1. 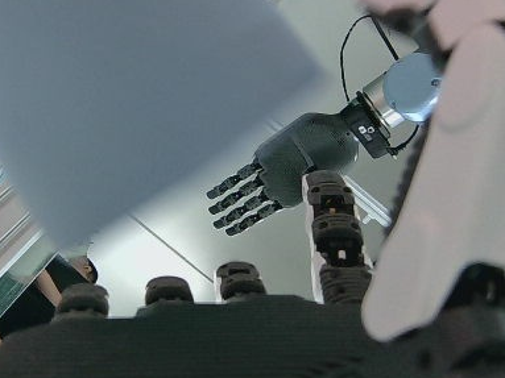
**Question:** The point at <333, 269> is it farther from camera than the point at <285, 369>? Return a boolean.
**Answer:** True

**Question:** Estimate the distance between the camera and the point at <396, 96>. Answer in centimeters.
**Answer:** Looking through the camera, the point at <396, 96> is about 70.7 cm away.

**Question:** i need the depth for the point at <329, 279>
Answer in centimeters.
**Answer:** The point at <329, 279> lies at roughly 19.3 cm from the camera.

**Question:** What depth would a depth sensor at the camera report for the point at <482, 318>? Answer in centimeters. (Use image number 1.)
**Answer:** Seen from the camera, the point at <482, 318> lies at a depth of 9.6 cm.

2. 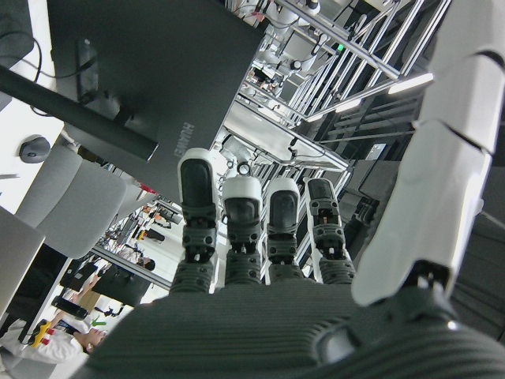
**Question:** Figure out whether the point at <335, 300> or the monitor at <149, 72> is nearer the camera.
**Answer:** Between the monitor at <149, 72> and the point at <335, 300>, the one closer to the camera is the point at <335, 300>.

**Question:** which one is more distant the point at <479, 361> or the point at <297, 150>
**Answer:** Depth comparison of the point at <479, 361> and the point at <297, 150>: the farther is the point at <297, 150>.

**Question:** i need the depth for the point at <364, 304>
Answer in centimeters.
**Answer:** In camera coordinates, the point at <364, 304> has a depth of 10.0 cm.

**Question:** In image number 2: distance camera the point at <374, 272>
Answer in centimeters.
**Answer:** Looking through the camera, the point at <374, 272> is about 9.8 cm away.

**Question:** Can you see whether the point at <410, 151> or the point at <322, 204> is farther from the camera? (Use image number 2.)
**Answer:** Between the point at <322, 204> and the point at <410, 151>, the one that lies farther from the camera is the point at <322, 204>.

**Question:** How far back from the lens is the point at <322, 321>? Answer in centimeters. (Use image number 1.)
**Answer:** The point at <322, 321> is at a depth of 11.2 cm.

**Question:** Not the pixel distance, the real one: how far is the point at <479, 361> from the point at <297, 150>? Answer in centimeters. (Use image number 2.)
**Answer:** The estimated distance from the point at <297, 150> to the point at <479, 361> is 224.1 cm.

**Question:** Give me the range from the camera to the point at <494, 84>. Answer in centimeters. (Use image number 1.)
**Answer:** The distance between the lens and the point at <494, 84> is 10.7 cm.

